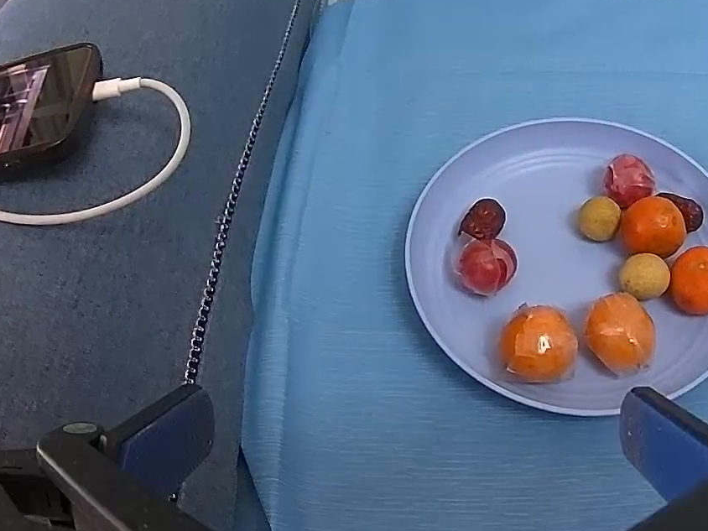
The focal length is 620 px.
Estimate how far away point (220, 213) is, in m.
0.347
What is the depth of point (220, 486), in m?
0.268
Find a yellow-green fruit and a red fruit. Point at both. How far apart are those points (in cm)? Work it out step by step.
Yellow-green fruit: pixel (599, 216), depth ≈ 35.4 cm
Red fruit: pixel (487, 265), depth ≈ 33.3 cm
Difference across the image ≈ 7.4 cm
Depth difference = 35.4 − 33.3 = 2.1 cm
Straight-line distance = √(difference across the image² + depth difference²) = √(7.4² + 2.1²) = 7.7 cm
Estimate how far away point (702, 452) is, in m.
0.099
